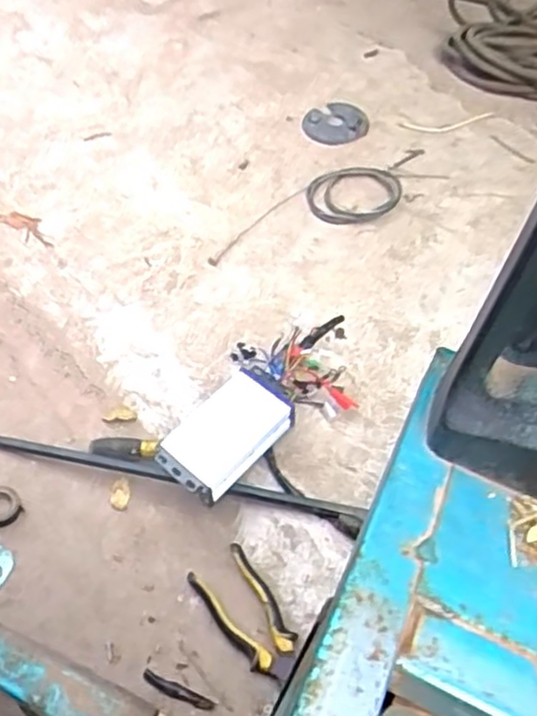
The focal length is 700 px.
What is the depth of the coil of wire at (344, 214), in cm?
114.9
